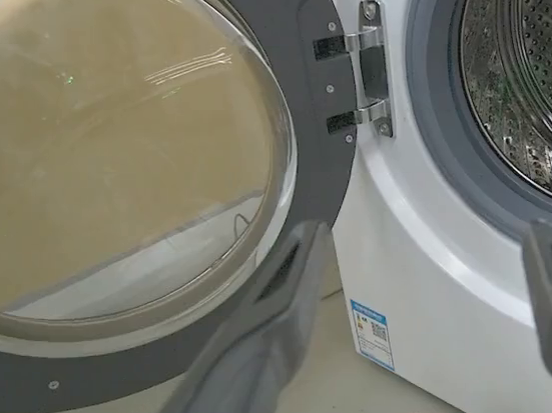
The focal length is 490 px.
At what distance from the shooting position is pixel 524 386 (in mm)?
496

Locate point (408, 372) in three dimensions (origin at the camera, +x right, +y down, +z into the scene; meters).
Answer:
(0.181, 0.236, 0.667)

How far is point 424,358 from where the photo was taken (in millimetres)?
626

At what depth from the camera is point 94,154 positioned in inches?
15.43

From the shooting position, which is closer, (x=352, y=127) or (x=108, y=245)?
(x=108, y=245)

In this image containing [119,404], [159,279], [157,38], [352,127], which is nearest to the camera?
[157,38]

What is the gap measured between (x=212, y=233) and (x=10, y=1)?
201 millimetres

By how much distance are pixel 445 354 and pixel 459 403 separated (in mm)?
83

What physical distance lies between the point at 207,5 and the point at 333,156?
182 mm

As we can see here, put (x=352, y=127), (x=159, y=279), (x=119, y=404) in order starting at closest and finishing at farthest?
(x=159, y=279)
(x=352, y=127)
(x=119, y=404)

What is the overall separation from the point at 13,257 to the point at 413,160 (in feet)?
1.162

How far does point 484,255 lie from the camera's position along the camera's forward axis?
48.8cm

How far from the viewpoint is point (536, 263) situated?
0.287 feet

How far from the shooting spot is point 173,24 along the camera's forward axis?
37.4 cm

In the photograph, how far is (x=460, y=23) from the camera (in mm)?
434

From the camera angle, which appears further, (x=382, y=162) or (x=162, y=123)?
(x=382, y=162)

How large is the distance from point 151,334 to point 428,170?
0.300 meters

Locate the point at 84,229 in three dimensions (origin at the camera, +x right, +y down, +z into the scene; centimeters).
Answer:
(-13.5, 1.7, 40.6)

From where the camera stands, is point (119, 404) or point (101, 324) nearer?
point (101, 324)

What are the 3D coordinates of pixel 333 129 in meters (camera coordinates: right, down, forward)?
(0.056, -0.076, 0.488)

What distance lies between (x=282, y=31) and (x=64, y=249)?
0.240 m

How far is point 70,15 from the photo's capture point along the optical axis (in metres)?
0.364

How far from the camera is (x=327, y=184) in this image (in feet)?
1.645
